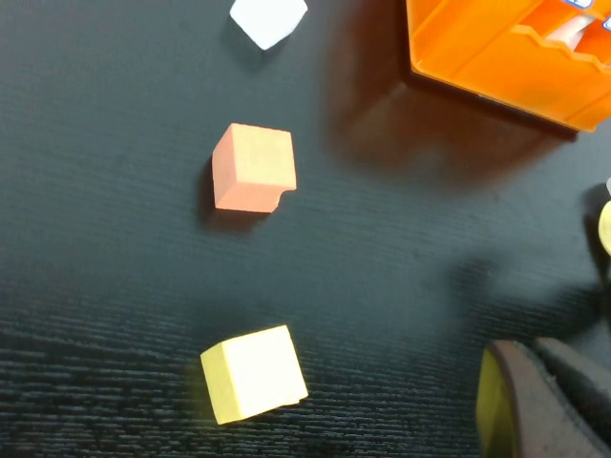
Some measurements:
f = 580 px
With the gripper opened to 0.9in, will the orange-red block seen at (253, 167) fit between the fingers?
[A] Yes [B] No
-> [B] No
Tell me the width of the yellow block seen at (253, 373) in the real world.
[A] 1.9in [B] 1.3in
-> [A] 1.9in
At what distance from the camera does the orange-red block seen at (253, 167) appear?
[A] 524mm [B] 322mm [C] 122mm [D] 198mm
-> [B] 322mm
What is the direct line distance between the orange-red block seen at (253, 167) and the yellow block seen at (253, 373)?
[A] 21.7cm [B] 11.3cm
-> [B] 11.3cm
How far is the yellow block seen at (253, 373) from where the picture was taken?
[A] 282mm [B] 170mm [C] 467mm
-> [A] 282mm
